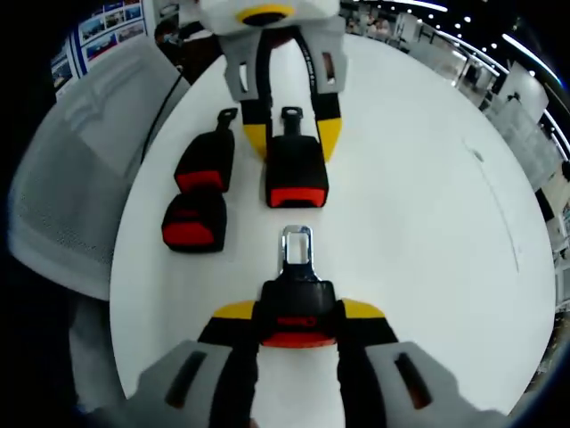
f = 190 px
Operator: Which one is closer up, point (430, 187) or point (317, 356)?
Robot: Point (317, 356).
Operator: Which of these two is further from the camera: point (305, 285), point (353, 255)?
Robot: Point (353, 255).
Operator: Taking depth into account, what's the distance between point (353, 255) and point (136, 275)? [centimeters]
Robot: About 20.2 cm.
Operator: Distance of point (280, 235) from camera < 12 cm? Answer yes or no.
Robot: No.
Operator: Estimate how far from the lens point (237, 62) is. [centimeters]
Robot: About 10.5 cm.
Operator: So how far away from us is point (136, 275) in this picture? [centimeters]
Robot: About 13.0 cm.
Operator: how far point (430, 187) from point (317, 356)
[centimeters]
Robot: About 22.0 cm.
